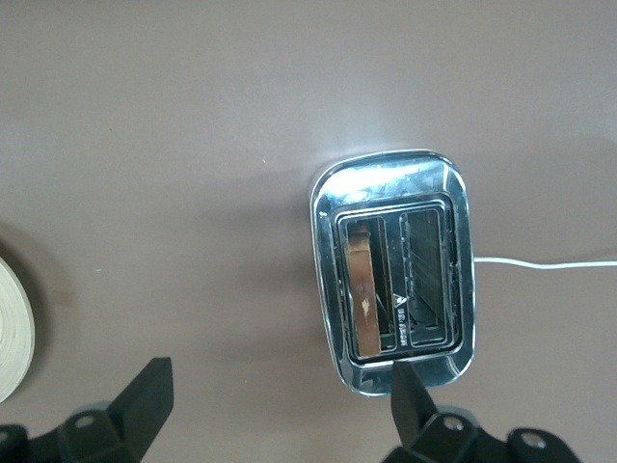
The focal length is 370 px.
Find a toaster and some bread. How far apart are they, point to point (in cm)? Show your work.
Toaster: at (329, 251), depth ~ 36.5 cm
Bread: at (363, 290), depth ~ 32.0 cm
Difference across the image ~ 4.2 cm
Depth difference = 36.5 - 32.0 = 4.5 cm
Straight-line distance = sqrt(difference across the image**2 + depth difference**2) = sqrt(4.2**2 + 4.5**2) = 6.2 cm
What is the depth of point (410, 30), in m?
0.499
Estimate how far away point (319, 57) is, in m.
0.503
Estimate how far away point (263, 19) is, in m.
0.494
